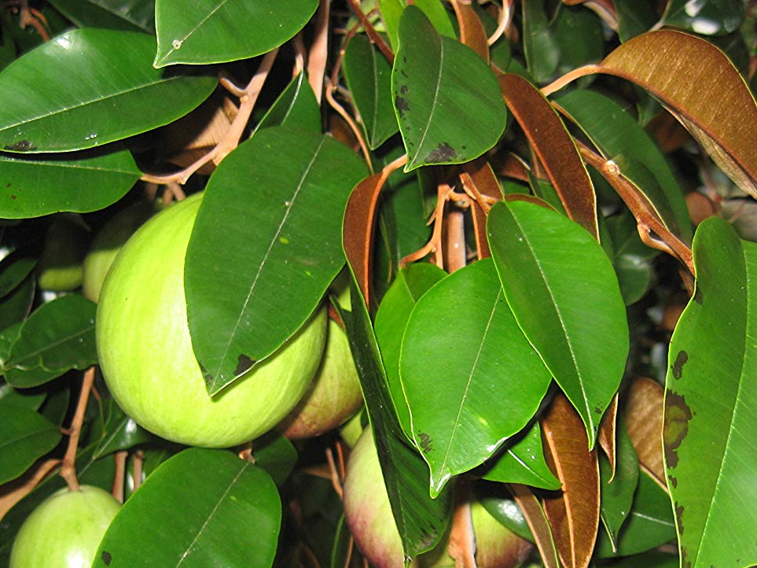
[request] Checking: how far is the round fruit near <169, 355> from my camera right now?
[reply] 402 millimeters
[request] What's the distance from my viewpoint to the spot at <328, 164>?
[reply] 410 millimeters
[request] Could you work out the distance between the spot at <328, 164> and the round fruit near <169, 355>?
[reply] 80 millimeters
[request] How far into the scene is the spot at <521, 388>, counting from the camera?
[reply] 365 millimeters
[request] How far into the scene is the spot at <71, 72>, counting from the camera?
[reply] 404 millimeters
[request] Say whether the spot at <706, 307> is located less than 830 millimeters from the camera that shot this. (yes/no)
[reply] Yes
